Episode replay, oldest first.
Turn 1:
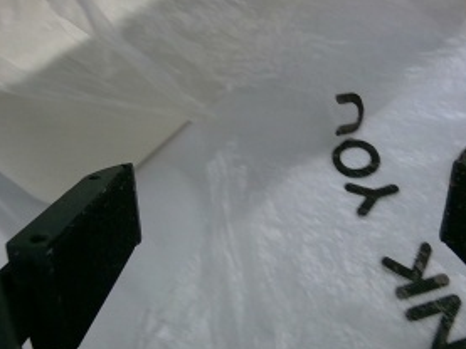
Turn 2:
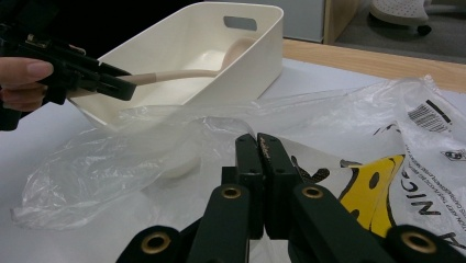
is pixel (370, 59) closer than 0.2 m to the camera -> No.
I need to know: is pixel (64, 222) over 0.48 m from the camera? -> No.
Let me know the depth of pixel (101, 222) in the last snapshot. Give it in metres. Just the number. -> 0.266
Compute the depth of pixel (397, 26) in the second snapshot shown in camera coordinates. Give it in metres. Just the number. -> 1.489
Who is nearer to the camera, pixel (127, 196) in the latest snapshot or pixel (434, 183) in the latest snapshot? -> pixel (434, 183) in the latest snapshot
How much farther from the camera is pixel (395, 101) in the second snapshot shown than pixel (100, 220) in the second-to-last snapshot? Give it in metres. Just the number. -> 0.203
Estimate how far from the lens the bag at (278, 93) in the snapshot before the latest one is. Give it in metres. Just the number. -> 0.250
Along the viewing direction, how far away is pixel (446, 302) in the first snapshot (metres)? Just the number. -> 0.166
